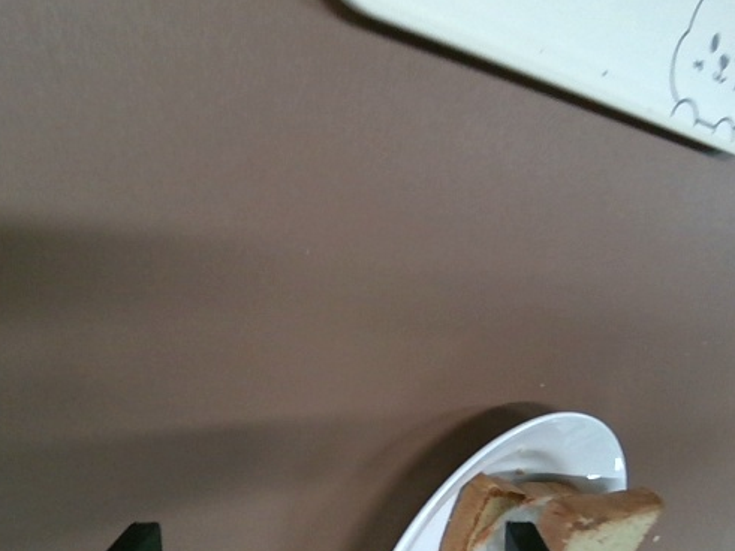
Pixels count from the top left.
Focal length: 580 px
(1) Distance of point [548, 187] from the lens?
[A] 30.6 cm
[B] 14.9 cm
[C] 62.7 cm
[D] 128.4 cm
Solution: A
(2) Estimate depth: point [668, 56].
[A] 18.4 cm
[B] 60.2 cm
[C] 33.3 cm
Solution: C
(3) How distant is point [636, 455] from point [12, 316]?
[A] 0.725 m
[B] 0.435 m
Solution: B
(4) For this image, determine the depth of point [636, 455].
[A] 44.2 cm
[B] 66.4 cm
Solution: A
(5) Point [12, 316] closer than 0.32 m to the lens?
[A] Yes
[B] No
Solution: A
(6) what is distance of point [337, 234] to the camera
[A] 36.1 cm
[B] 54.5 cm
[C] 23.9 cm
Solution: C
